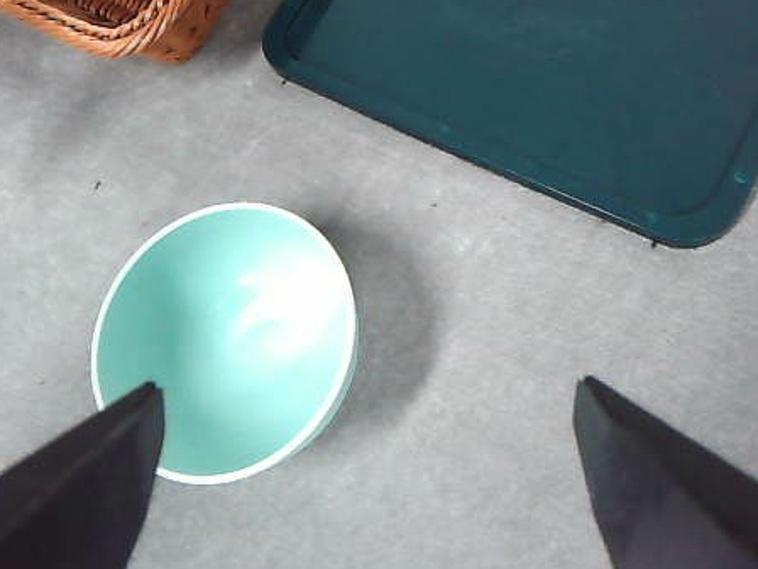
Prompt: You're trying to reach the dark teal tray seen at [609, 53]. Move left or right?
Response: right

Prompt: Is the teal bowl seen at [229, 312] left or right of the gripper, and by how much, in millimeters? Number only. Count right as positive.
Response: -70

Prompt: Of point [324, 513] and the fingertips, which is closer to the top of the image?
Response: the fingertips

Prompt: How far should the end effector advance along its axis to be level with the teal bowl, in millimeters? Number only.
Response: 234

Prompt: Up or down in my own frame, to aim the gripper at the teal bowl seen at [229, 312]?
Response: down

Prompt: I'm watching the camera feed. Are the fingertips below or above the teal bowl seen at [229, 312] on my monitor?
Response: below

